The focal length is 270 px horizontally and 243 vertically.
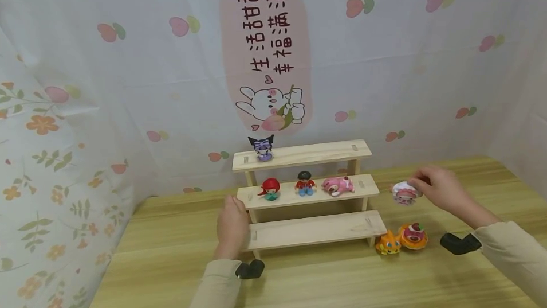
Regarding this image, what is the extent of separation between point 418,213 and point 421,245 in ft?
0.36

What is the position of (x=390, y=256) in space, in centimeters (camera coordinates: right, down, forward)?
(23.3, 22.6, 52.3)

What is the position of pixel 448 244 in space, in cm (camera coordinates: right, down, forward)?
(27.7, 15.9, 41.2)

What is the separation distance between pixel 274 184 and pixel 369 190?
200 mm

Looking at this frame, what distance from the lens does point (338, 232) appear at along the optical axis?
544mm

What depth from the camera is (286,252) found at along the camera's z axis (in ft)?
1.81

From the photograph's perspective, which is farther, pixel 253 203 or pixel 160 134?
pixel 160 134

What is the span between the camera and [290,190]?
1.921ft

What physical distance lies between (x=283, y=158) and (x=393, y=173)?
1.079ft

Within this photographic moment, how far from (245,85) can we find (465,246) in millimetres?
494

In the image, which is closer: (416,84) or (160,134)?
(416,84)

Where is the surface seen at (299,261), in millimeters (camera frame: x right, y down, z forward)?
(53, 240, 540)

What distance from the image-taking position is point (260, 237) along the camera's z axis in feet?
1.84

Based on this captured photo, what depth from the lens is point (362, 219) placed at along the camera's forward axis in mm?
561

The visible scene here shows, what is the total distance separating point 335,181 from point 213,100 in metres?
0.32

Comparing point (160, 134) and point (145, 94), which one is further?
point (160, 134)

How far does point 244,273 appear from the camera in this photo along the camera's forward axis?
0.47 meters

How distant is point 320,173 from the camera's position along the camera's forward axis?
75.5cm

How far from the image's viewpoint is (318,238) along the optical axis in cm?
54.1

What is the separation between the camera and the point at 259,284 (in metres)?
0.52

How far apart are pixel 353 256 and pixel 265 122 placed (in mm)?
366
